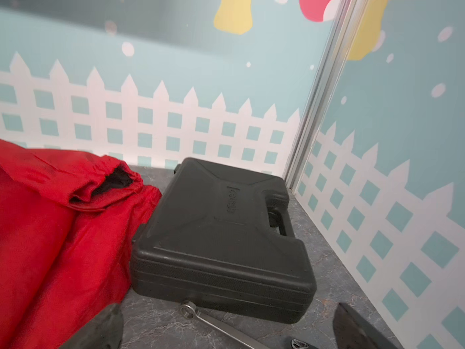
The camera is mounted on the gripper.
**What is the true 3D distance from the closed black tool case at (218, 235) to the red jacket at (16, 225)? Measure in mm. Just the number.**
191

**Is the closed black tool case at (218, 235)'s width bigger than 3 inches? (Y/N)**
Y

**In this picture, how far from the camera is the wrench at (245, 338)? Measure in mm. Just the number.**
220

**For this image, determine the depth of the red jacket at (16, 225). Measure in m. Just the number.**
0.208

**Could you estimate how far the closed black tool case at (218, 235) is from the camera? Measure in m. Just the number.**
0.250

